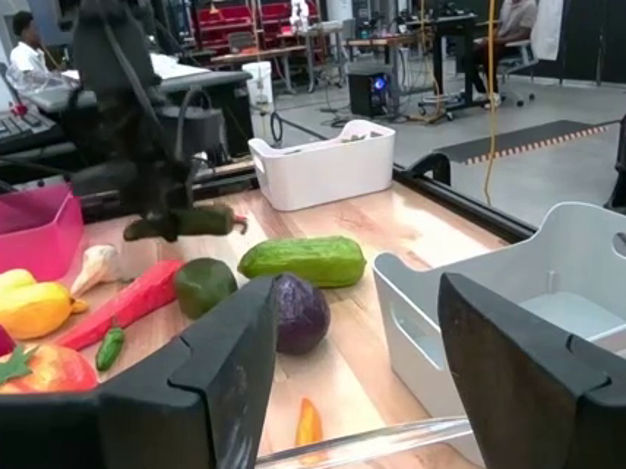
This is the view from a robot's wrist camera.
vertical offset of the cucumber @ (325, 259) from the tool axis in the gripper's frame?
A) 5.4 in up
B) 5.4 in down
B
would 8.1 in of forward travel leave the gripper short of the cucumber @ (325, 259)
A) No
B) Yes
B
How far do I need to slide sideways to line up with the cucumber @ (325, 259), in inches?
0.1 in left
